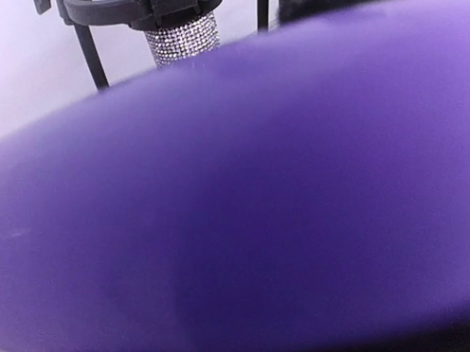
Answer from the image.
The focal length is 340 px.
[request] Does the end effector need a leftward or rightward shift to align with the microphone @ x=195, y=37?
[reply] left
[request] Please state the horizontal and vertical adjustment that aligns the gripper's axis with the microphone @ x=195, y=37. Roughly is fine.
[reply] left by 2 inches, up by 3 inches
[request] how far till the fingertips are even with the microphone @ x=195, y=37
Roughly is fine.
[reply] roughly 4 inches
